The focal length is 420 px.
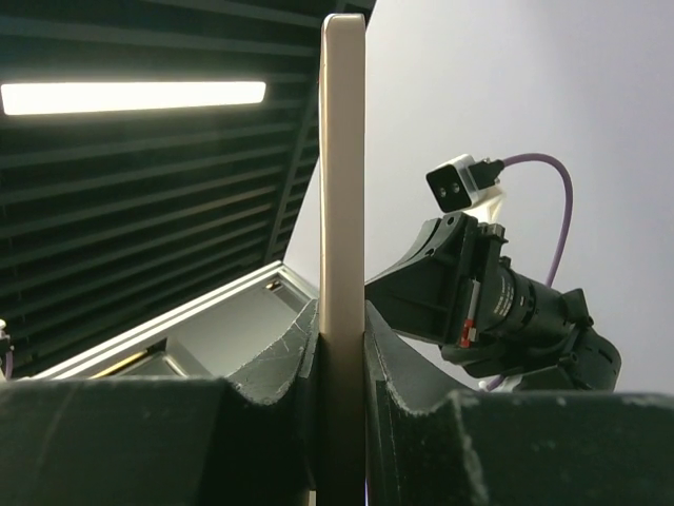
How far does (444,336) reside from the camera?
11.89 inches

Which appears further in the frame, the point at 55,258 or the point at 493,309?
the point at 55,258

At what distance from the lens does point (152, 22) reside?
1.881m

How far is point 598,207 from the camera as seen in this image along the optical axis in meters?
0.589

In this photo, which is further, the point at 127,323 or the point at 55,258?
the point at 127,323

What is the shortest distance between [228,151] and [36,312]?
1552 millimetres

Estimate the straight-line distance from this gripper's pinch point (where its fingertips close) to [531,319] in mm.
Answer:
245

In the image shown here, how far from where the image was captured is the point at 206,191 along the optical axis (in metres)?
2.904

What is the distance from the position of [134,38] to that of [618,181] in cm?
202.3

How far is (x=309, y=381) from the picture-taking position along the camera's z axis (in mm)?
80

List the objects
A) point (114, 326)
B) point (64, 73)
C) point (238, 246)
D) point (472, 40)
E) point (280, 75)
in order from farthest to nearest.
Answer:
point (238, 246), point (114, 326), point (280, 75), point (64, 73), point (472, 40)

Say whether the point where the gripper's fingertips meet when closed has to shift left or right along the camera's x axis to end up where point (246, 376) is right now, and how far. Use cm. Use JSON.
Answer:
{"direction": "left", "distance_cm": 1.7}

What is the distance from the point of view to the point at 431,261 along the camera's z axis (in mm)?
307

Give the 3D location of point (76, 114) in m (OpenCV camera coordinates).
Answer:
(-1.287, -0.694, 1.958)

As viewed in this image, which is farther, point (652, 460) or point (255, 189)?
point (255, 189)

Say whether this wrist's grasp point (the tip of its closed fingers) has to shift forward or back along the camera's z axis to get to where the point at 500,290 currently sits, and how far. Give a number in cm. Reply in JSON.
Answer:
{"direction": "forward", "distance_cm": 16.7}

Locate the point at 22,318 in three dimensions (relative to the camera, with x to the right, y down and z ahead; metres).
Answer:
(-1.939, 0.357, 2.458)

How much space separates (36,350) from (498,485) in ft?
11.022

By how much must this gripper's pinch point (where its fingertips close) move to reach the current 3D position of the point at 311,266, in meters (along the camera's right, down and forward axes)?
(-0.082, -0.001, 0.869)

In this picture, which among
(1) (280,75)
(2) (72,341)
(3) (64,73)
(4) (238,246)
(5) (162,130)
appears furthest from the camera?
(4) (238,246)

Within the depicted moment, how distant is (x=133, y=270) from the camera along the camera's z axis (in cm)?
278.1

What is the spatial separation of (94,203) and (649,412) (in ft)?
8.916

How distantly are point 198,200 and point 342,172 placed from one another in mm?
2969

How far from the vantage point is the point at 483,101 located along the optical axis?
633 mm

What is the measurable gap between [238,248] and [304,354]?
3489 mm

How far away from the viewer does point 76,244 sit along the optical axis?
7.732ft

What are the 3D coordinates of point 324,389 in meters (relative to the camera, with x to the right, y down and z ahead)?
(-0.005, 0.032, 0.102)
